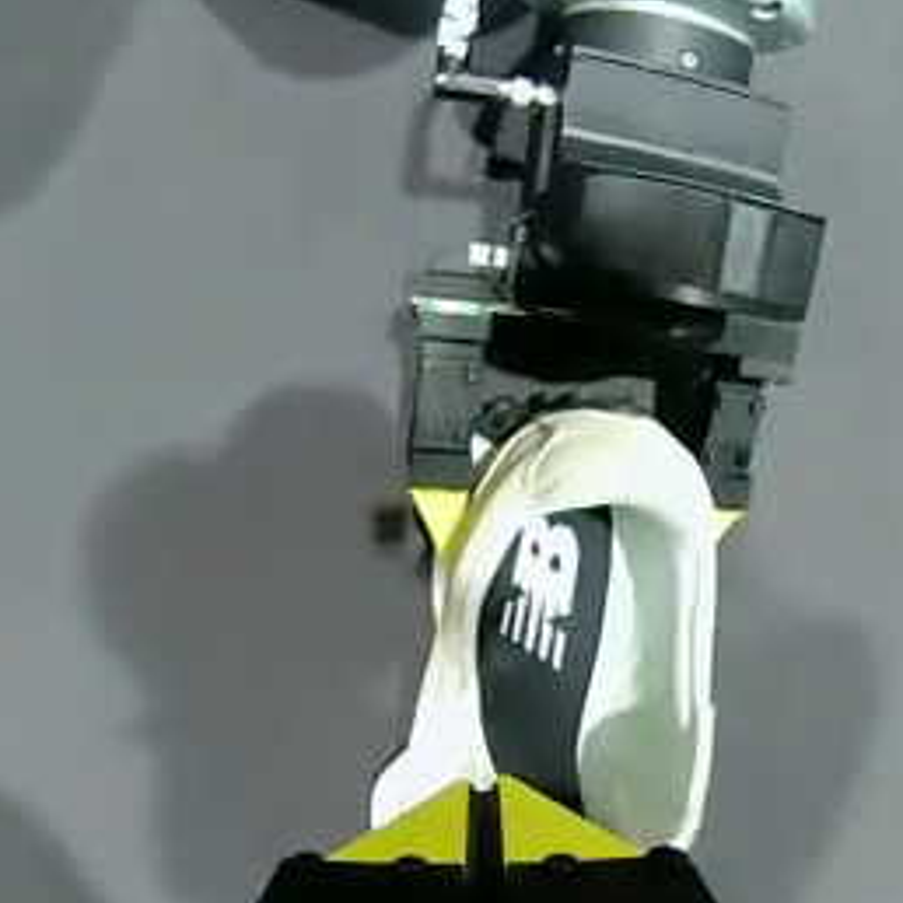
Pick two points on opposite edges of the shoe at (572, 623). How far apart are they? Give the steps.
Actual size ≈ 8.6 cm
Opposite edges: (439, 613), (711, 635)
Apparent size = √((711 - 439)² + (635 - 613)²) = 273 px
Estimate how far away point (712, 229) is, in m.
0.149
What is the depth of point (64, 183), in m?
0.274
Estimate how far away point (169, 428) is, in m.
0.288
